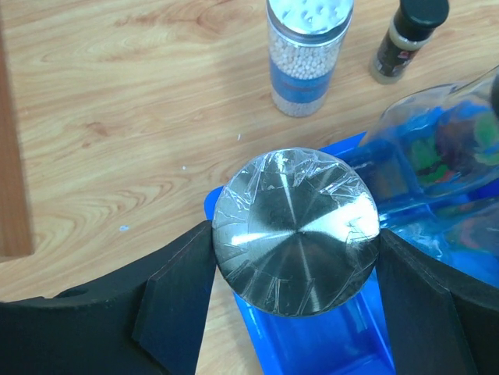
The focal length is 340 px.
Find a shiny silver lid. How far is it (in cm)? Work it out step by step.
Location: (295, 224)
Edge pixels: (295, 148), (295, 316)
Size in the image = 316 - 148 = 168 px
True size ≈ 6.7 cm
Depth = focal length · true size / size in the image = 340 · 6.7 / 168 = 13.6 cm
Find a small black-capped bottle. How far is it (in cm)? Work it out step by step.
Location: (405, 46)
Edge pixels: (390, 23), (420, 47)
Size in the image = √((420 - 390)² + (47 - 23)²) = 38 px
True size ≈ 3.5 cm
Depth = focal length · true size / size in the image = 340 · 3.5 / 38 = 31.3 cm
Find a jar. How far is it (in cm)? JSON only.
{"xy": [309, 23], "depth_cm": 21.3}
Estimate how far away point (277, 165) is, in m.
0.138
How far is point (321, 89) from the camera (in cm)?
30.1
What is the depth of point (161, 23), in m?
0.366
